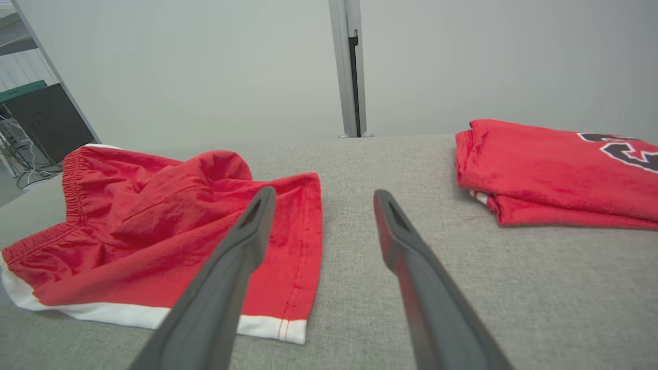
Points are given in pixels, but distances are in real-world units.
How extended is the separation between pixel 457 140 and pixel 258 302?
0.933 feet

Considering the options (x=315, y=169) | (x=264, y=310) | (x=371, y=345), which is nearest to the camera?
(x=371, y=345)

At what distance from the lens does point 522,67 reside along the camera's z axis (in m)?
0.552

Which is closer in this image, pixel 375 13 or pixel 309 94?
pixel 375 13

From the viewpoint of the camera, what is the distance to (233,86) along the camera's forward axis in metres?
0.717

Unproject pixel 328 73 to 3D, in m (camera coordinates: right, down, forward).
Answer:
(0.002, -0.280, 0.646)

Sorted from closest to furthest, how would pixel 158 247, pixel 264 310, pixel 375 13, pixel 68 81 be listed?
pixel 264 310 → pixel 158 247 → pixel 375 13 → pixel 68 81

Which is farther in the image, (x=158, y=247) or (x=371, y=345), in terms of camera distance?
(x=158, y=247)

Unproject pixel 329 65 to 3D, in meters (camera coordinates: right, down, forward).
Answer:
(0.004, -0.297, 0.633)

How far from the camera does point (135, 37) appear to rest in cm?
69.8

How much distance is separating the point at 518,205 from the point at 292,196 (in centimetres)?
19.8

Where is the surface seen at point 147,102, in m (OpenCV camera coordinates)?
(-0.591, -0.264, 0.813)

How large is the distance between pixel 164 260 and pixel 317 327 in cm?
13.5

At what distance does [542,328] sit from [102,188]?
413mm

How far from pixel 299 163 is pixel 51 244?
0.882 feet

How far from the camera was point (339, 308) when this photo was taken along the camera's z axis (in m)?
0.175

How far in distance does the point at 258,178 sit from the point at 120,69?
2.595ft

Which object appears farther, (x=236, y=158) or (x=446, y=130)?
(x=446, y=130)

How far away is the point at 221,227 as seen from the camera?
0.672ft

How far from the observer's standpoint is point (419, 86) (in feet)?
2.044

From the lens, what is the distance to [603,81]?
20.79 inches

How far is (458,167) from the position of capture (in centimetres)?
25.9

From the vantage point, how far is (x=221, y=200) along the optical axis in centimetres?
21.9
